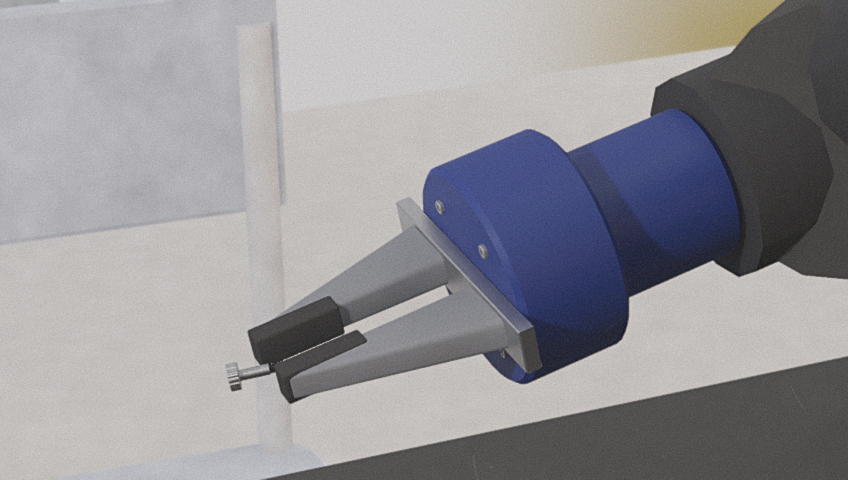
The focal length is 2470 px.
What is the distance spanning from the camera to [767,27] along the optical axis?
849 mm

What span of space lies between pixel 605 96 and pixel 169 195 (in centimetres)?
318.4

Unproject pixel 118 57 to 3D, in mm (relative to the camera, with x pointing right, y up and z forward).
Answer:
(-238, 142, 1917)

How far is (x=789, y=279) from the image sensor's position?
12.780ft

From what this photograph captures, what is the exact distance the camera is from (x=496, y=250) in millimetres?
820

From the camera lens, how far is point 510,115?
16.266 ft

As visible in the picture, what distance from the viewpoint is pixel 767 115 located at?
0.851 m

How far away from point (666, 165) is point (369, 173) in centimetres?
373.4

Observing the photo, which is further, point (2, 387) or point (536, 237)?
point (2, 387)

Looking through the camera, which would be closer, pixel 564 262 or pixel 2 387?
pixel 564 262

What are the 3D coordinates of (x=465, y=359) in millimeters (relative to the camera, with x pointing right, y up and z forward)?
(60, -174, 3593)

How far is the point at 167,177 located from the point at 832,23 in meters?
1.184

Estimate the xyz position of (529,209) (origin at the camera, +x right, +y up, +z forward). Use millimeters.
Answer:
(35, 10, 824)

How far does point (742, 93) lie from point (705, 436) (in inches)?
15.14

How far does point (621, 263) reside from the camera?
83.1 centimetres

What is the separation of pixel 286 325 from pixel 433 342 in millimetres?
54

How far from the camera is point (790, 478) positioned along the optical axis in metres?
1.156

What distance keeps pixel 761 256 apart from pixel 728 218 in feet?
0.063

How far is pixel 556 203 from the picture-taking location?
826 mm

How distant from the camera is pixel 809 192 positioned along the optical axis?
854 millimetres
